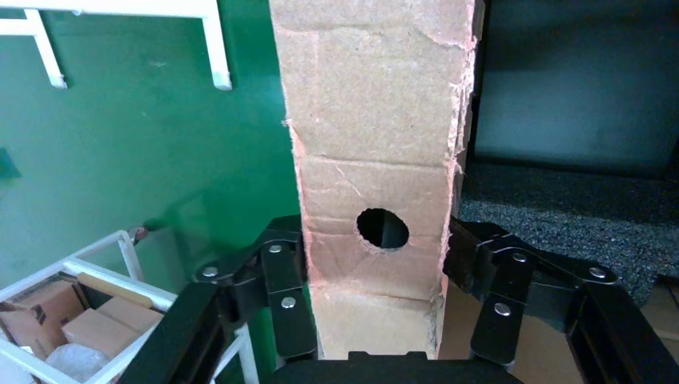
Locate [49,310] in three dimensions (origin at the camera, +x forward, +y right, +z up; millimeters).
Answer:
(1248, -1053, -412)

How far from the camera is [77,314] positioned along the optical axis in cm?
133.5

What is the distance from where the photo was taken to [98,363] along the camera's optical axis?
1.145 metres

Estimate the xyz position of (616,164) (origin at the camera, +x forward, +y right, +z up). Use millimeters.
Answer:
(318, 254, 29)

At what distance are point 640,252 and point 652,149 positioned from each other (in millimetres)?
112

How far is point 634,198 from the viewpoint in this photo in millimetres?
273

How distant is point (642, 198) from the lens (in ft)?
0.891

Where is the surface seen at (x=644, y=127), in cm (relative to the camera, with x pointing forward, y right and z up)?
(30.2, 26.6, 6.0)

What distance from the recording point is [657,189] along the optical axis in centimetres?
27.8

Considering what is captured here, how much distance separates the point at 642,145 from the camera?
30.7cm

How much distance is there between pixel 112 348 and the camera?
45.48 inches

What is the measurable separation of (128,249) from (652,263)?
1984 mm

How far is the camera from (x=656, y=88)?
0.289 metres

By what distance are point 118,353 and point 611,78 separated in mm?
1434

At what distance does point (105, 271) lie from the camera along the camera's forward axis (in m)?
1.370
